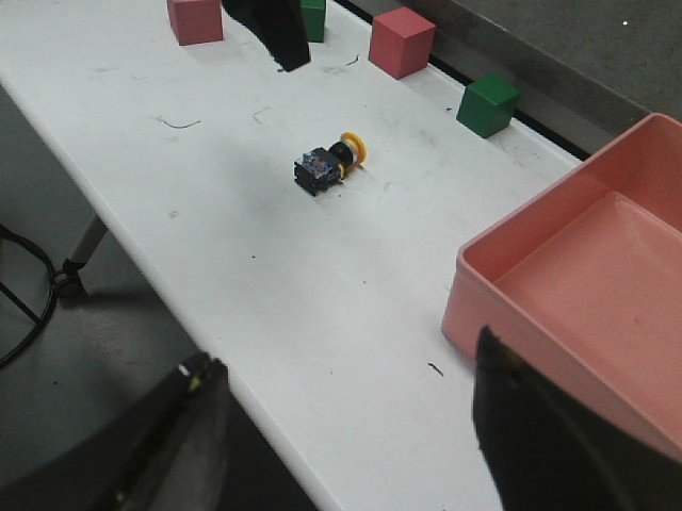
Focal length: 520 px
What is the distance between the camera and the surface at (306,50) (millimetres)? A rough figure will do.
~383 millimeters
Does the gap between the lens and the surface at (112,294) exceed 640 millimeters? Reply YES or NO.
YES
From the camera, how far is the surface at (112,398) (millimetres)? A rough figure will do.
~1140 millimeters
Estimate the distance from the camera to the surface at (137,396). I need it in millimetres. A rough figure will do.
~1147 millimeters
what depth is the surface at (75,218) at
I need it in millimetres. A rough figure will do.
~1430 millimeters
Are the camera and the surface at (264,242) more than 270 millimeters apart? Reply YES or NO.
YES
